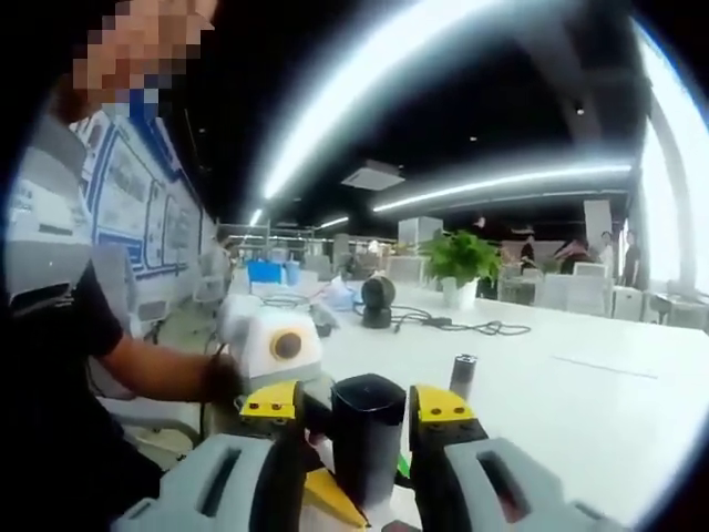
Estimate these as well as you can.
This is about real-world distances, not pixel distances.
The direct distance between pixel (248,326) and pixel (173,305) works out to 373 centimetres.
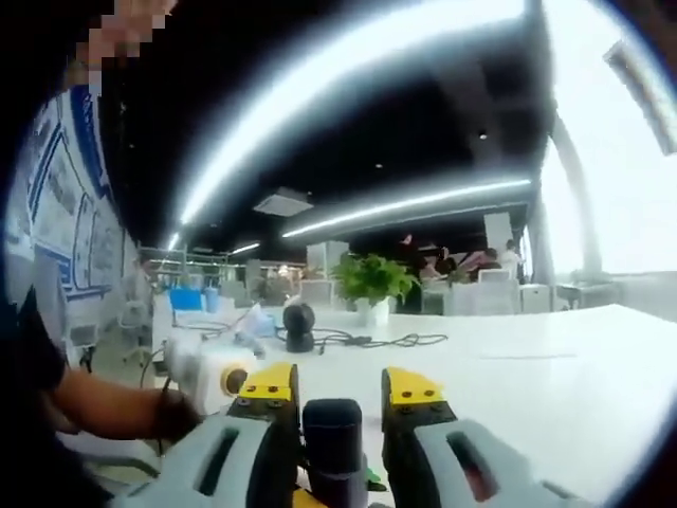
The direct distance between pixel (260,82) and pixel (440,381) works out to 240 centimetres.
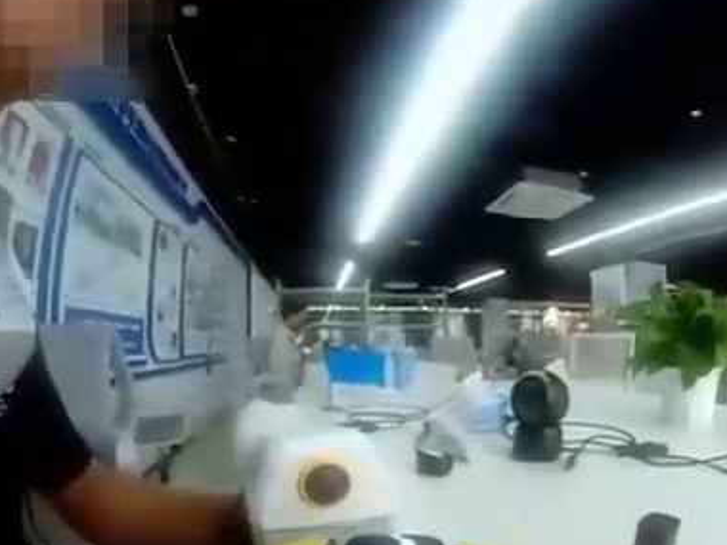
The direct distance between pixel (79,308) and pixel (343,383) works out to 139 centimetres.
